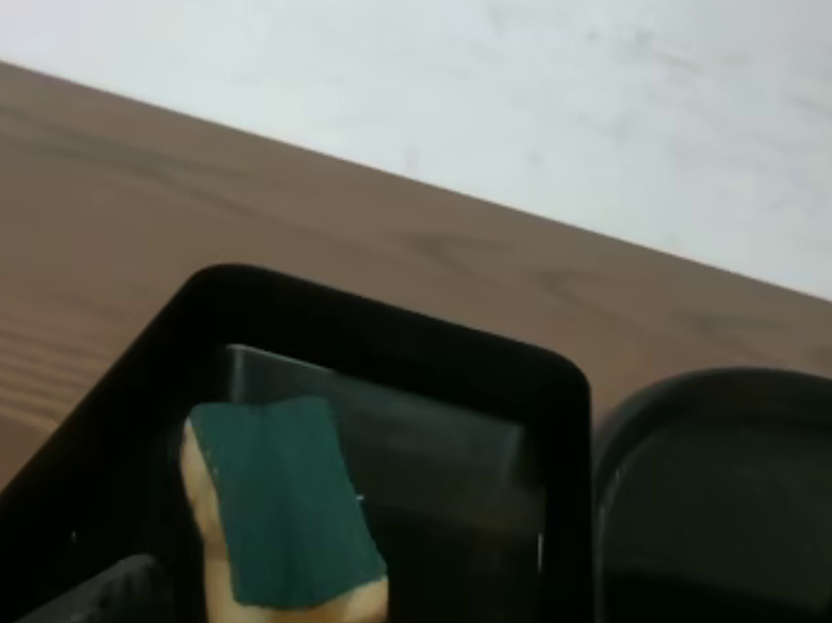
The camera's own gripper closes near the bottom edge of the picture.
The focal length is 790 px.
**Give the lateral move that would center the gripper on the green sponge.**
left by 0.063 m

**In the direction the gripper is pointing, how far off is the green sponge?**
approximately 0.122 m

